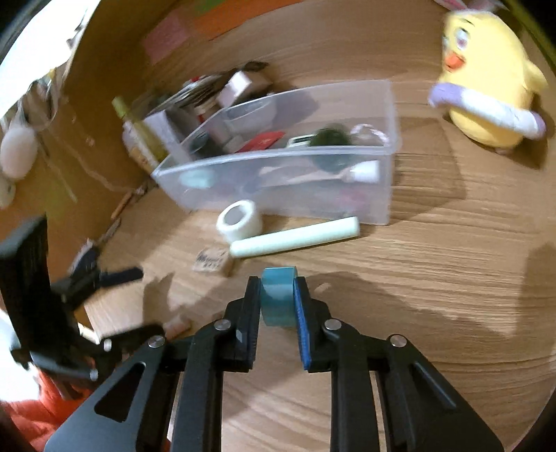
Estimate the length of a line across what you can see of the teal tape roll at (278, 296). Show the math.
Physical size ≈ 3.5 cm
Edges: (278, 267), (278, 326)
Size in pixels = 326 - 267 = 59 px
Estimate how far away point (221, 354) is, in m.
0.063
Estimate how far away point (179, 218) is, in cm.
28.4
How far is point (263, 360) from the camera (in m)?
0.125
